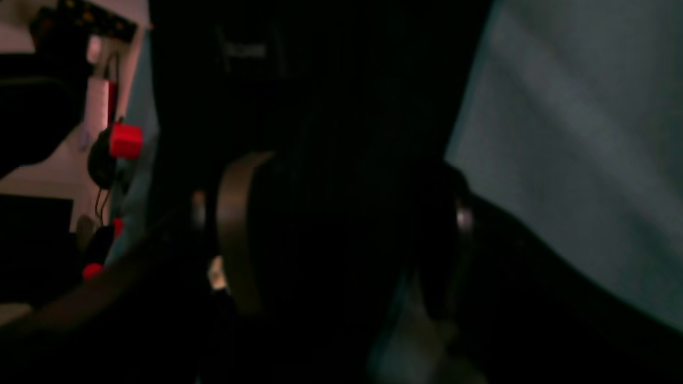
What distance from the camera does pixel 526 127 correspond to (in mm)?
106

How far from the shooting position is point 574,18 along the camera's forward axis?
0.322ft

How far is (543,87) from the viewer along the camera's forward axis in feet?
0.34

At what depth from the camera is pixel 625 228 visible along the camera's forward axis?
0.09 m

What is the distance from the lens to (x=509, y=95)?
0.11 m

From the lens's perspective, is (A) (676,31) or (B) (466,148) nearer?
(A) (676,31)

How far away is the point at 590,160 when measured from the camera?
0.09m

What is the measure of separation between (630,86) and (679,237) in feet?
0.12

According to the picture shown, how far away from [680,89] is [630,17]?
0.069 feet

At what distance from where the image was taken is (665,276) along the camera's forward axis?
80 millimetres

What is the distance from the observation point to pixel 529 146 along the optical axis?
10.5 centimetres

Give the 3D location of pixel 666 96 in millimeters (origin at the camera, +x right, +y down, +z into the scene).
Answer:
(71, -21, 83)

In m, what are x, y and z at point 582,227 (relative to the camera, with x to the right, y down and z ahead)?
(0.059, 0.009, 0.093)

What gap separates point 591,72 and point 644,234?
41mm

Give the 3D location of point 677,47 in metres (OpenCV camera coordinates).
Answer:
(0.073, -0.031, 0.082)

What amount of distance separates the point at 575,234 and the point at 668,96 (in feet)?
0.12

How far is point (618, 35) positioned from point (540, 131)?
27mm

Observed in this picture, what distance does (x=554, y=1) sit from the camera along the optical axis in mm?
102

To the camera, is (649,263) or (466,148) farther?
(466,148)
